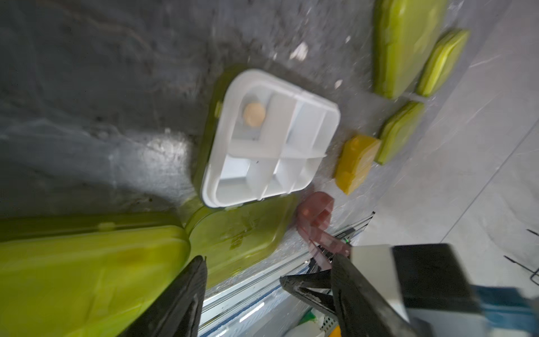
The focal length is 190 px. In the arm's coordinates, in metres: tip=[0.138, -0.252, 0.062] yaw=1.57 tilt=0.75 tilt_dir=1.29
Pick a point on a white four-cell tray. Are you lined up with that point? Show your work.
White four-cell tray: at (264, 162)
Spot straight below the gripper: (225, 215)
Offset right in the picture ≈ 0.022 m
Offset up in the picture ≈ 0.037 m
Picture right, in the arm's axes = (cos(yaw), sin(yaw)) = (cos(1.57), sin(1.57)) = (0.001, 1.000)
Picture up, in the arm's axes = (-sin(yaw), cos(yaw)) = (-1.000, 0.001)
Move = offset right · picture right + offset up · picture up = 0.022 · (0.001, 1.000) + 0.037 · (-1.000, 0.001) = (-0.037, 0.022) m
Target = tip + move = (0.138, -0.252) + (-0.037, 0.022) = (0.101, -0.230) m
Distance to move = √((-0.037)² + 0.022²) = 0.043 m
Lined up (within 0.02 m)? 0.043 ≥ 0.02, so no
